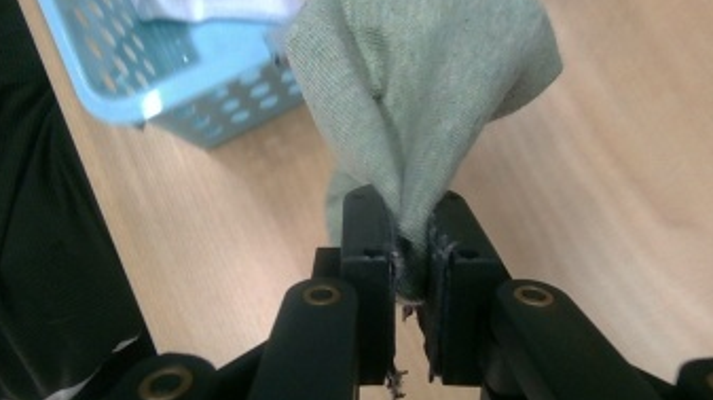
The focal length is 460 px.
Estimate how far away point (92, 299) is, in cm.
28.2
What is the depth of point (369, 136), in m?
0.098
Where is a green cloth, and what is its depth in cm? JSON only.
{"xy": [419, 62], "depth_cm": 10.3}
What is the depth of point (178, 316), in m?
0.227
